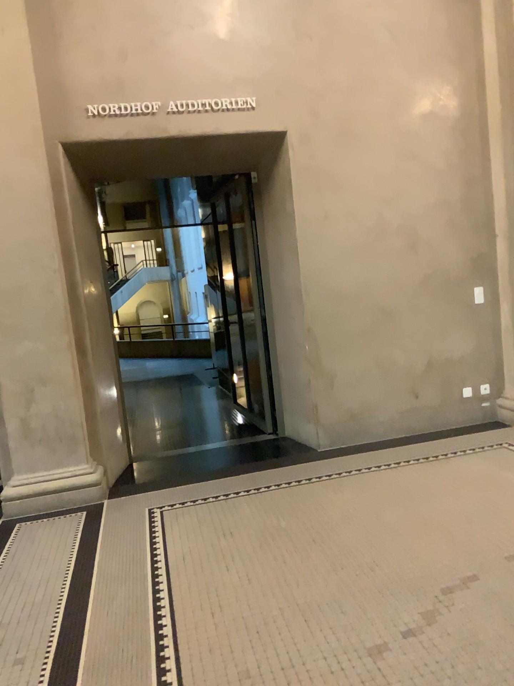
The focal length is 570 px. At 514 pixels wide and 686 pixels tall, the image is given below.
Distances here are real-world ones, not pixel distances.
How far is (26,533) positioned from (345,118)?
4.05 m

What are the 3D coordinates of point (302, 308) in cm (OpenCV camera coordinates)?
(40, -23, 481)

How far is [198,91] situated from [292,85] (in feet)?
2.61

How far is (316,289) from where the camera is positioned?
15.8 ft

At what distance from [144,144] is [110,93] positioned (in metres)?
0.44

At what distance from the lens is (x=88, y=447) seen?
14.3 ft

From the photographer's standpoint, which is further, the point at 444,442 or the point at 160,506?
the point at 444,442

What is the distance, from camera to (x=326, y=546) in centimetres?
316

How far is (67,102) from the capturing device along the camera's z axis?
168 inches

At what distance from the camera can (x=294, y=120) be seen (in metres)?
4.68

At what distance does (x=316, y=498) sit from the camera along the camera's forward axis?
3.84 meters

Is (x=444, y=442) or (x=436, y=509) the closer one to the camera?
(x=436, y=509)

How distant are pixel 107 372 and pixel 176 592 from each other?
2407 millimetres

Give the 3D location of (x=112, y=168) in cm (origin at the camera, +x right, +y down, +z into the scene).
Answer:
(-125, -146, 496)

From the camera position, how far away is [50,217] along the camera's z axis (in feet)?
13.9

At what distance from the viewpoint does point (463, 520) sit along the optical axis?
130 inches

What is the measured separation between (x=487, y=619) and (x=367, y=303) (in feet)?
9.68

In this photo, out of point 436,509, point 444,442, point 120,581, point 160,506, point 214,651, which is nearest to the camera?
point 214,651

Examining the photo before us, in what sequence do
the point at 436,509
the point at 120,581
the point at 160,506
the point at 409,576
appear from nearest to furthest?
the point at 409,576
the point at 120,581
the point at 436,509
the point at 160,506

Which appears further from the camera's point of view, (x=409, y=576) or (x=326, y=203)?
(x=326, y=203)

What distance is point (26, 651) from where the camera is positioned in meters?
2.51

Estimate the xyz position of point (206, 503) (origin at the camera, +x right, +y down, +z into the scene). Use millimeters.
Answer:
(-346, 1173, 3951)

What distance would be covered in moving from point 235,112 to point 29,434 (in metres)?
2.97
